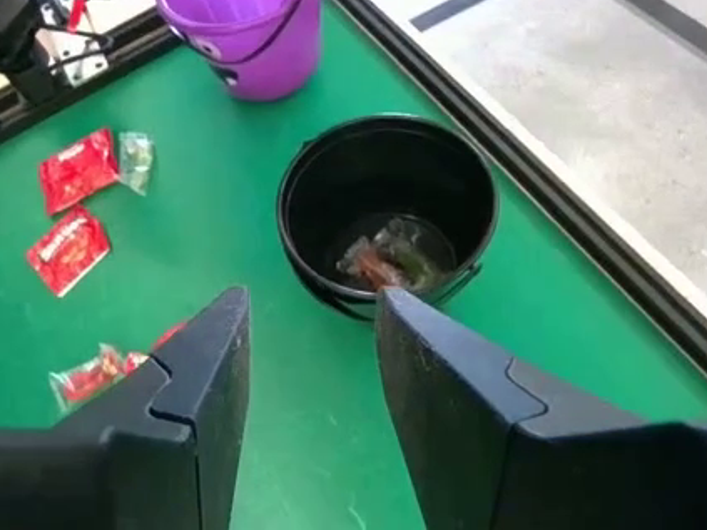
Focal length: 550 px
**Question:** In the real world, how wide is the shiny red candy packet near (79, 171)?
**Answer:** 3.5 inches

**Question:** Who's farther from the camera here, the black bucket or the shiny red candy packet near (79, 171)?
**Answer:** The shiny red candy packet

